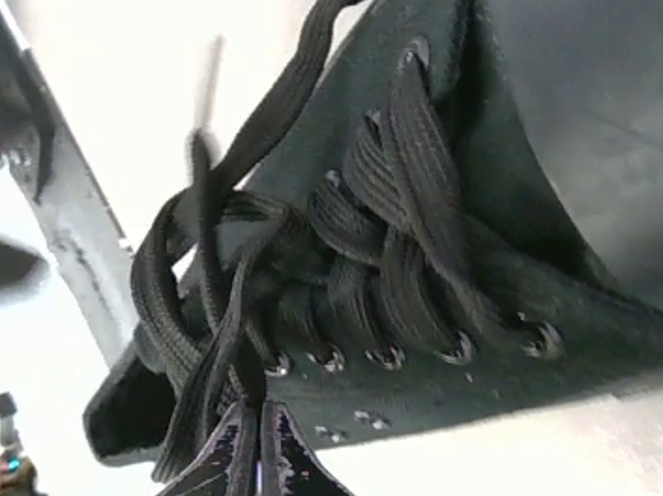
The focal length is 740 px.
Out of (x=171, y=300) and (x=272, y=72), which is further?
(x=272, y=72)

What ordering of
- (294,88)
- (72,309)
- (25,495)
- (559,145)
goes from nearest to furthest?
(559,145)
(294,88)
(72,309)
(25,495)

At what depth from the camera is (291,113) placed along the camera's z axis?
15.8 cm

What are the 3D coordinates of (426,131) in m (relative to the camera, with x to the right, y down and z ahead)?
(0.014, -0.017, 0.115)

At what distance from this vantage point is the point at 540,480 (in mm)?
185

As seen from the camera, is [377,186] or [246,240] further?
[246,240]

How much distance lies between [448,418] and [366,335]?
28 millimetres

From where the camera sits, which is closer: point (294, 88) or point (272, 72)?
point (294, 88)

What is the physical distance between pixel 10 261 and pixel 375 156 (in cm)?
9.3

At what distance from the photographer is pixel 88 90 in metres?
0.349

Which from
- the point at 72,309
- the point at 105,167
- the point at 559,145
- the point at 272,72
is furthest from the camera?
the point at 72,309

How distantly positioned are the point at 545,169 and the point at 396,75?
33mm

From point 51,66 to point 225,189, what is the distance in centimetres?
25.9

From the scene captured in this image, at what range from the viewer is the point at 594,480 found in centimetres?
17.1

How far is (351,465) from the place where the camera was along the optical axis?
10.18 inches

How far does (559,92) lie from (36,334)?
571 millimetres

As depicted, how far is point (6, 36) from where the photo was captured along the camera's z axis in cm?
41.1

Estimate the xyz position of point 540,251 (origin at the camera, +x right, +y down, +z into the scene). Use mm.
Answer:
(29, 1, 106)

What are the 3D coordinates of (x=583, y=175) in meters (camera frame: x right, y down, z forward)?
(0.032, -0.009, 0.098)

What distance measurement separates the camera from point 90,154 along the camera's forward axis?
373mm

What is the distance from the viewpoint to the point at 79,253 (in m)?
0.424

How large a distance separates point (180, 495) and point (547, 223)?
0.062m

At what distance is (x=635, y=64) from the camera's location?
9.0cm
